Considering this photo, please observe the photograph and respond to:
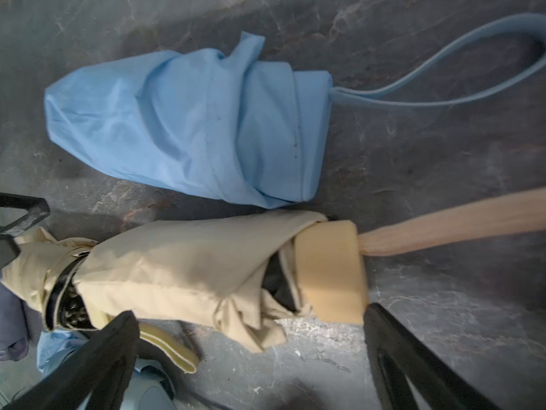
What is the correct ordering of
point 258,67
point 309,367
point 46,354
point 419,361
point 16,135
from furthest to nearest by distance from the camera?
1. point 16,135
2. point 46,354
3. point 309,367
4. point 258,67
5. point 419,361

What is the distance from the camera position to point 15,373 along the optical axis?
1.302 feet

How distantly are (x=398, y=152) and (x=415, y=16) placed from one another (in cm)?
5.5

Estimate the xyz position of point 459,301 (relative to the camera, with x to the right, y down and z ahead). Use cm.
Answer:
(8.4, 4.1, 11.7)

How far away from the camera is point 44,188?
0.260 meters

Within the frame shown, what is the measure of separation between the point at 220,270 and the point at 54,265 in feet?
0.578

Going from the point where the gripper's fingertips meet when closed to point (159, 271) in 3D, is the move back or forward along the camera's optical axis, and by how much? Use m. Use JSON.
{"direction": "forward", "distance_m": 0.022}

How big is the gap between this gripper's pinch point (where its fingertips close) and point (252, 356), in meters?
0.090

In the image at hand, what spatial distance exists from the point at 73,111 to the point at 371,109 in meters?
0.177

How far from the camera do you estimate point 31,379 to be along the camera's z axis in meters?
0.361

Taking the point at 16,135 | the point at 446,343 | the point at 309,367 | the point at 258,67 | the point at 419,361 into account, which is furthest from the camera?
the point at 16,135

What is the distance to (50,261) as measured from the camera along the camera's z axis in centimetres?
18.1

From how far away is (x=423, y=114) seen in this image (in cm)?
11.2

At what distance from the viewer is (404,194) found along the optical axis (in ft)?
0.390

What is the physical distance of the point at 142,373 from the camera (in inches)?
7.35

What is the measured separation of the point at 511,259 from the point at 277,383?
0.144 m

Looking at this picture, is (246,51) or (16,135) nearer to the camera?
(246,51)

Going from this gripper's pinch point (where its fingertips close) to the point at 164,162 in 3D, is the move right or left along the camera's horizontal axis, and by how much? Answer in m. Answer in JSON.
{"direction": "left", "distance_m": 0.046}

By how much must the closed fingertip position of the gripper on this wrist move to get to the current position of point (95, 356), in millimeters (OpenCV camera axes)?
(-45, -3, -29)

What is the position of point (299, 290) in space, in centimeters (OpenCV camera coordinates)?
(1.1, 3.4, 10.3)

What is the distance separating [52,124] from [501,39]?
0.239 meters

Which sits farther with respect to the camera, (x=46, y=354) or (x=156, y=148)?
(x=46, y=354)

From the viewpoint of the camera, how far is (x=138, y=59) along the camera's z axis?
112 mm

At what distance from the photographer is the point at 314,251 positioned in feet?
0.330

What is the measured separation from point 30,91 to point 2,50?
9.0 centimetres

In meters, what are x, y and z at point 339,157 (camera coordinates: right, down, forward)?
(0.035, -0.024, 0.127)

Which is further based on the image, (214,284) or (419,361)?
(214,284)
